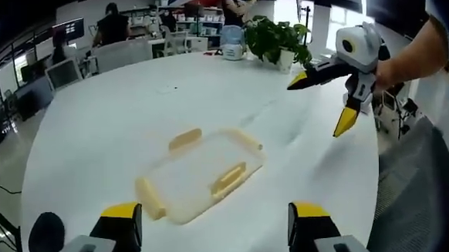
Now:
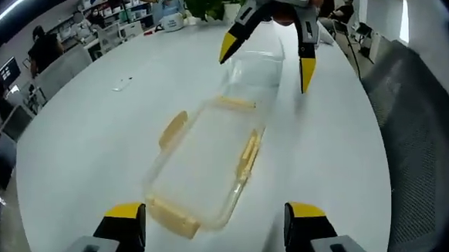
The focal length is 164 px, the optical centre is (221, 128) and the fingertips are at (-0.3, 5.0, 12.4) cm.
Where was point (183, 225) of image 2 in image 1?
[154, 207]
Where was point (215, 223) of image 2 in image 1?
[178, 219]
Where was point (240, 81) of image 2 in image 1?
[260, 123]
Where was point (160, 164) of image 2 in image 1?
[162, 161]
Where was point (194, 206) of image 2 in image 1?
[169, 199]
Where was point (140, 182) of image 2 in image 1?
[141, 169]
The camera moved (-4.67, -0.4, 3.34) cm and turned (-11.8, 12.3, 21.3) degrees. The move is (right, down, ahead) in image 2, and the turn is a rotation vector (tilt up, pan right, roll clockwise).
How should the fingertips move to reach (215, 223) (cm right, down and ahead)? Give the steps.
Match in image 1: (178, 219)
Lens distortion: significant, but it mostly cancels in the depth
With the camera's turn undone = (178, 219) rotated by (11.8, -12.3, -21.3) degrees = (174, 198)
Disparity in x = 174 - 215 = -41 px
Pixels from centre = 174 - 221 = -47 px
Depth = (focal length * move right - pixels from centre * move ahead) / disparity = (164 * (-4.67) - (-47) * 3.34) / (-41) = (-765.88 - (-156.98)) / (-41) = -608.9 / (-41) = 14.9 cm
Right of the camera ≈ -0.6 cm
Down from the camera ≈ 9.9 cm
From the fingertips = (right, down, depth) - fingertips = (-0.6, 9.9, 14.9) - (-0.3, 5.0, 12.4) = (-0.3, 4.9, 2.5) cm
Between the fingers? no
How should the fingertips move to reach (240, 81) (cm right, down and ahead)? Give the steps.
Match in image 1: (260, 123)
Lens distortion: small
With the camera's turn undone = (260, 123) rotated by (11.8, -12.3, -21.3) degrees = (215, 82)
Disparity in x = 215 - 240 = -25 px
Pixels from centre = 215 - 221 = -6 px
Depth = (focal length * move right - pixels from centre * move ahead) / disparity = (164 * (-4.67) - (-6) * 3.34) / (-25) = (-765.88 - (-20.04)) / (-25) = -745.84 / (-25) = 29.8 cm
Right of the camera ≈ 3.6 cm
Down from the camera ≈ -8.9 cm
From the fingertips = (right, down, depth) - fingertips = (3.6, -8.9, 29.8) - (-0.3, 5.0, 12.4) = (3.9, -13.9, 17.4) cm
Between the fingers? no
